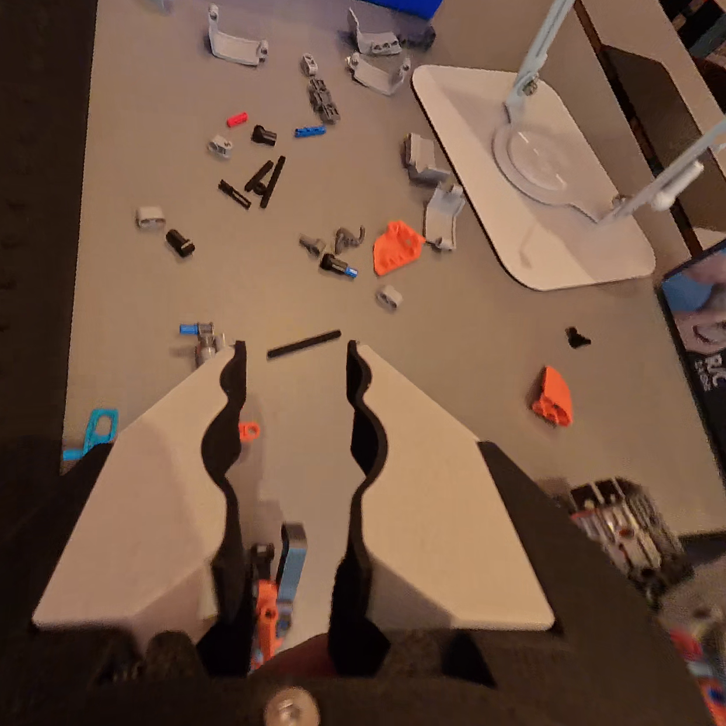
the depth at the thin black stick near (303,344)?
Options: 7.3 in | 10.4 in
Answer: 10.4 in
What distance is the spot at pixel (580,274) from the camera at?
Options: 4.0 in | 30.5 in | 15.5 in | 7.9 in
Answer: 15.5 in
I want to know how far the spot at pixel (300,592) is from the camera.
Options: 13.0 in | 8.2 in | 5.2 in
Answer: 8.2 in
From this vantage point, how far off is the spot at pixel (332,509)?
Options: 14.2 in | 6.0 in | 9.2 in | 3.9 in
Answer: 9.2 in
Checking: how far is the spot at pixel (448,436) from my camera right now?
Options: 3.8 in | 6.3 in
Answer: 3.8 in
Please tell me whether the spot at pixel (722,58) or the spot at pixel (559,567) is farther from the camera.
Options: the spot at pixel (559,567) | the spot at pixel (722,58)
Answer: the spot at pixel (722,58)
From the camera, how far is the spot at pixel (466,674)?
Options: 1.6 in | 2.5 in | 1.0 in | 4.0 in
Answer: 2.5 in
